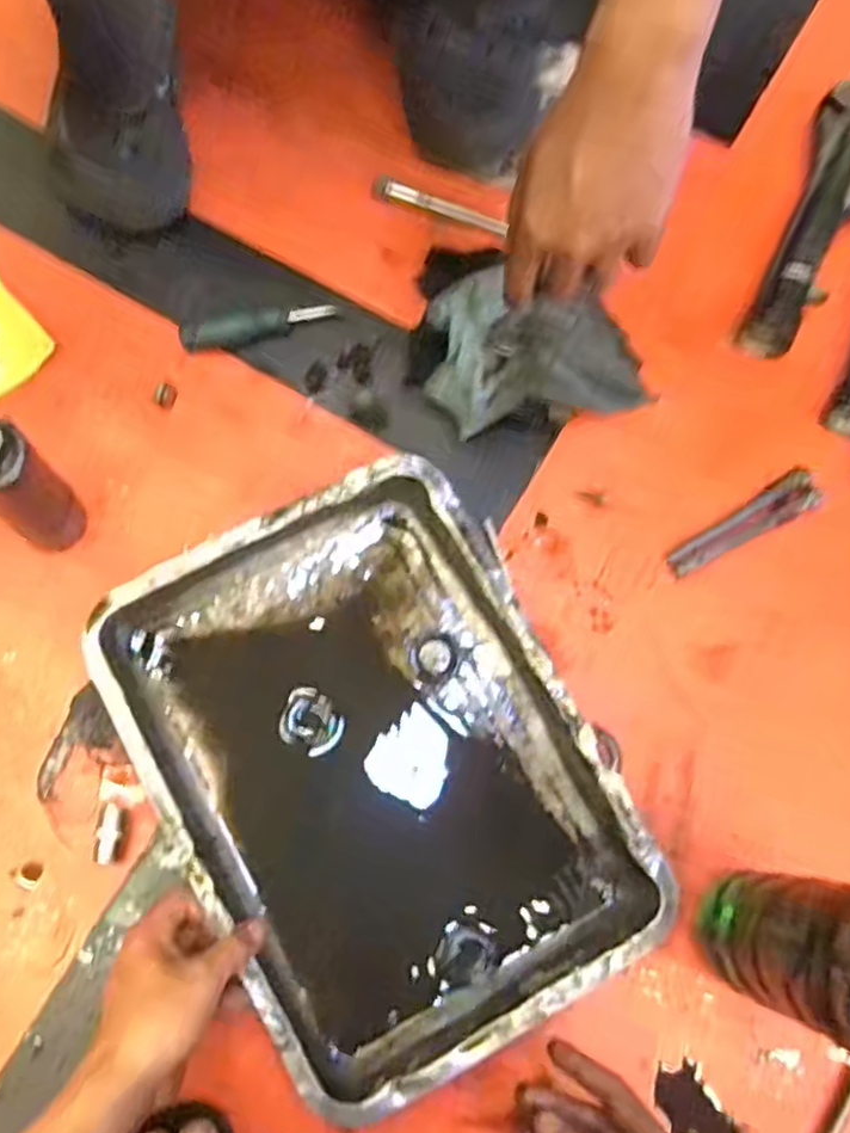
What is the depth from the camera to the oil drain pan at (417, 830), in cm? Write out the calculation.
Edge pixels: (238, 526), (513, 1044)
Real size across the line of sight ≈ 41.6 cm
Size in pixels = √((513 − 238)² + (1044 − 526)²) = 586 px
Focal length ≈ 800 px
Depth = focal length × real size ÷ size in pixels = 800 × 41.6 ÷ 586 = 56.8 cm
